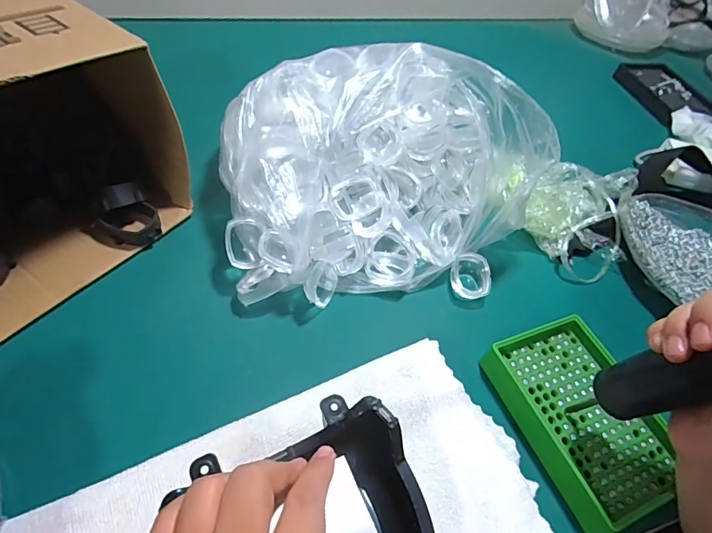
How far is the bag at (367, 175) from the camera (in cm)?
39.0
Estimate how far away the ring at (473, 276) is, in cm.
40.4
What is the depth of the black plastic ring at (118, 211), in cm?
37.6
